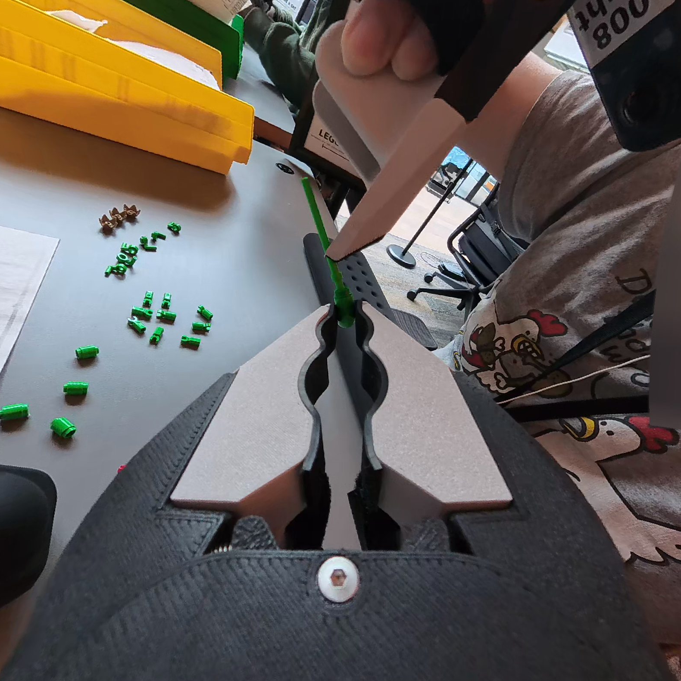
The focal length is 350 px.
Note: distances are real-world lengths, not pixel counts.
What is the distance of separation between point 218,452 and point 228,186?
0.50 meters

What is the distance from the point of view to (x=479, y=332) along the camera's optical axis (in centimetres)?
38.7

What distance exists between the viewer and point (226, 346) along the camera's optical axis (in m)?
0.30

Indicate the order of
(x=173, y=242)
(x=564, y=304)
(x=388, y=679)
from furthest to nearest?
(x=173, y=242), (x=564, y=304), (x=388, y=679)

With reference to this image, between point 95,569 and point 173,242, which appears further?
point 173,242

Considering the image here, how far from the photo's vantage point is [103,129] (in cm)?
40.7

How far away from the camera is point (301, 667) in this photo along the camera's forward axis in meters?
0.04

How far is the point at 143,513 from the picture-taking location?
0.210 feet

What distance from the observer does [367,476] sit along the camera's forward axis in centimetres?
7.6

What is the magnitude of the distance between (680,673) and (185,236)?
555 millimetres

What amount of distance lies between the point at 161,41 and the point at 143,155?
0.704 ft

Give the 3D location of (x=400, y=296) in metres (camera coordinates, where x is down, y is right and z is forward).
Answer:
(-0.273, 0.366, 2.087)

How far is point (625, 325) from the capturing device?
10.29 inches

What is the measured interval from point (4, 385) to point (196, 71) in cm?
51.1

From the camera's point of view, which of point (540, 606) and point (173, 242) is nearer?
point (540, 606)

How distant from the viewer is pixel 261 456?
0.07 m

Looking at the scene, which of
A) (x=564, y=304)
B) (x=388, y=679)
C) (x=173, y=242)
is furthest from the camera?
(x=173, y=242)

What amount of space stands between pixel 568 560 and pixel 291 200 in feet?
1.90

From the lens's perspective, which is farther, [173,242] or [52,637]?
[173,242]

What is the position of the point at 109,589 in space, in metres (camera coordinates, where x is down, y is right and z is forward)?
(0.038, -0.035, 0.054)

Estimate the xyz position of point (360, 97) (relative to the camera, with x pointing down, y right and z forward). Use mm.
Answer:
(-87, 7, 123)

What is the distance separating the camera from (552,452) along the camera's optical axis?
0.30m

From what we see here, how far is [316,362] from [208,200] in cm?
41.6
